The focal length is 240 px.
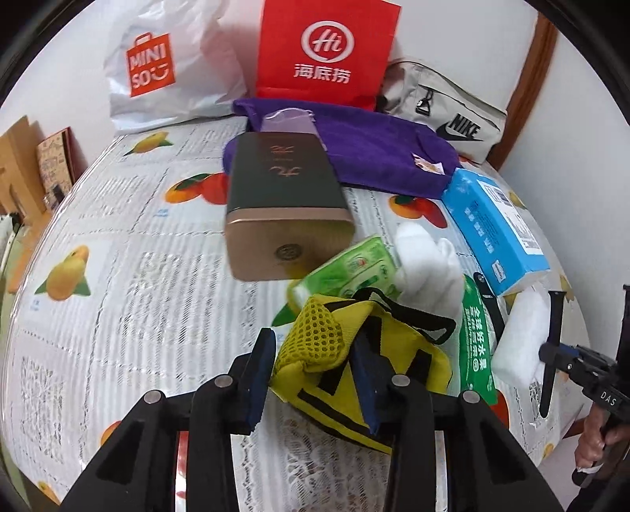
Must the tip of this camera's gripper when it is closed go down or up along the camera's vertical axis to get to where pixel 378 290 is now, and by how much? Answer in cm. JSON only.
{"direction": "up", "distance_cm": 2.5}

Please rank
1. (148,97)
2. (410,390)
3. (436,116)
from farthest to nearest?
(436,116) > (148,97) > (410,390)

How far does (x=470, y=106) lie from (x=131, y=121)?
67.2cm

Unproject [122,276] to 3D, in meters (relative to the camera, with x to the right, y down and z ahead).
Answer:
(-0.155, 0.002, 0.155)

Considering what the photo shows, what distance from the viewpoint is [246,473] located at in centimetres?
10.2

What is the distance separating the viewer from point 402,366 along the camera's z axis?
0.410 ft

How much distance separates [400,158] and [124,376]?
0.417 metres

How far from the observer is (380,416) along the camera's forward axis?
0.215 feet

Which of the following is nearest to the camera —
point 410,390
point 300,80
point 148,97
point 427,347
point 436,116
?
point 410,390

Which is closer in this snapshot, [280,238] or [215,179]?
[280,238]

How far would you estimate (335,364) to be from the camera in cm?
10.0

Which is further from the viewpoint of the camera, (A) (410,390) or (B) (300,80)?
(B) (300,80)

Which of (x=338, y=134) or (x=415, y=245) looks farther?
(x=338, y=134)

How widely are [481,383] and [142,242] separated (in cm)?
31.2

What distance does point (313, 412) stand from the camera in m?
0.103

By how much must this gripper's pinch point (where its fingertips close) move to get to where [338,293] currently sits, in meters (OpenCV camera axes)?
(0.016, -0.023, 0.013)

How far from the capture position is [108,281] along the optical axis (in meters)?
0.150

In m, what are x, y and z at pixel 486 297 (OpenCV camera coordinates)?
(0.187, 0.025, 0.207)

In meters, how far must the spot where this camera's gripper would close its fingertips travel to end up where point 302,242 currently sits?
0.058

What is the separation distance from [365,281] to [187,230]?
15.6 cm

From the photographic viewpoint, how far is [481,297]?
0.206 m

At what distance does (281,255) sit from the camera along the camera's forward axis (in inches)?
6.14

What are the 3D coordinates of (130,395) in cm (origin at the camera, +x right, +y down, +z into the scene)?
(-11.8, 8.0, 11.1)

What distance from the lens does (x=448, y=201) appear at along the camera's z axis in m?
0.273

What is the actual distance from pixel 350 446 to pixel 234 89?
1.602 feet

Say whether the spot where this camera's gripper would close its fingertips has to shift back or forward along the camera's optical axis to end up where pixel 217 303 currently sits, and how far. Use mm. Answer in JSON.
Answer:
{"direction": "forward", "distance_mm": 30}
